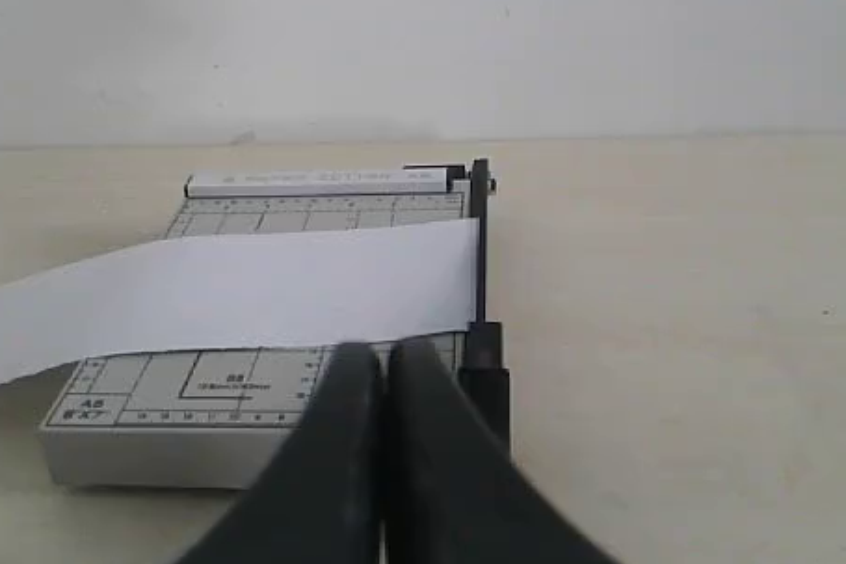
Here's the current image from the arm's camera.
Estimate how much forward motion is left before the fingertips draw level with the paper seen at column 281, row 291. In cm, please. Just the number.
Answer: 31.2
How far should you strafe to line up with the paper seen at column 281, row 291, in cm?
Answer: left by 5.0
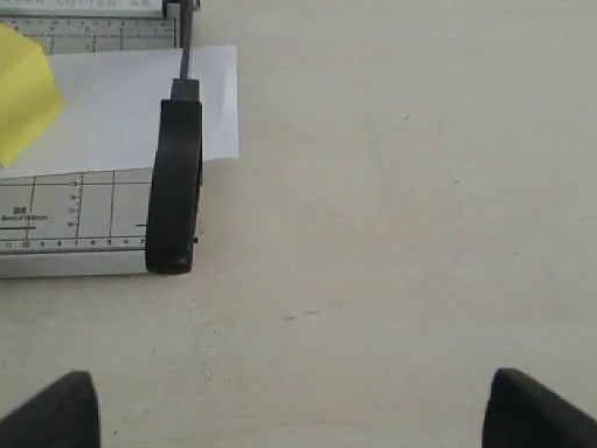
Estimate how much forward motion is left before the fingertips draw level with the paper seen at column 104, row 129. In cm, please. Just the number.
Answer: 30.9
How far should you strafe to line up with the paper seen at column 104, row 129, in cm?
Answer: left by 13.0
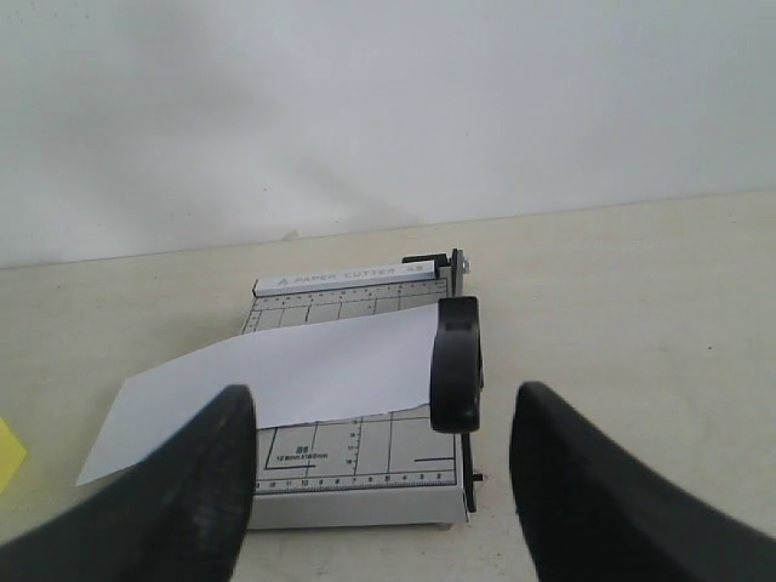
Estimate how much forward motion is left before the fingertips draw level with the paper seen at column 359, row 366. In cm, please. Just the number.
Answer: 28.0
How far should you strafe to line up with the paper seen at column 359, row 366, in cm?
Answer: left by 1.6
